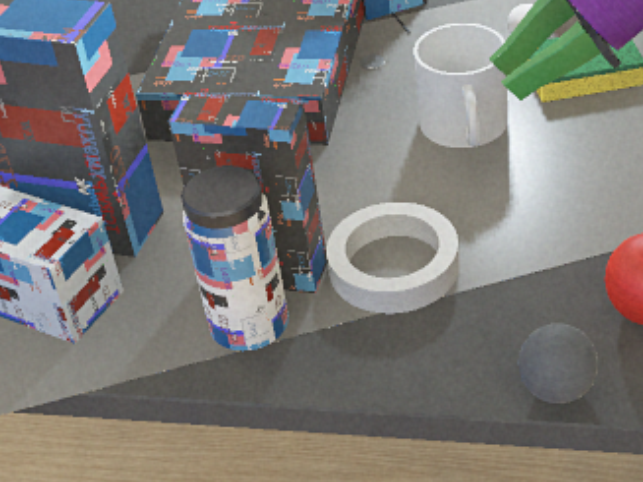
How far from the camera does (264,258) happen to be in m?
0.959

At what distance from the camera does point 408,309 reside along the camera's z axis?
1023 millimetres

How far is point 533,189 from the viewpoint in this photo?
43.90 inches

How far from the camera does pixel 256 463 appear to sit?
180.0cm

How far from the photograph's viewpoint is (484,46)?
1179 millimetres

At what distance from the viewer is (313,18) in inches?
49.46

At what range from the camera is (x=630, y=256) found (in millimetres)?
952
